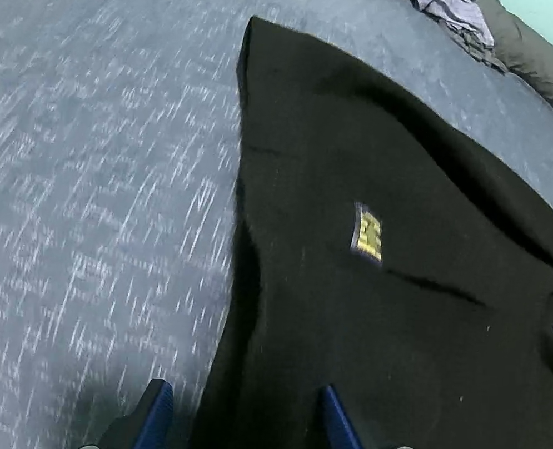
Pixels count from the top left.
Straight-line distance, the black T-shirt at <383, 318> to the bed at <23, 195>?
206 millimetres
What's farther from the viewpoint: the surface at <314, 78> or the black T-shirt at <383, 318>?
the surface at <314, 78>
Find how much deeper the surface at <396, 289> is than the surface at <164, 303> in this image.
47 millimetres
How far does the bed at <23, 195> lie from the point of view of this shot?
142 millimetres
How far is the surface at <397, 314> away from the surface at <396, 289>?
15 millimetres
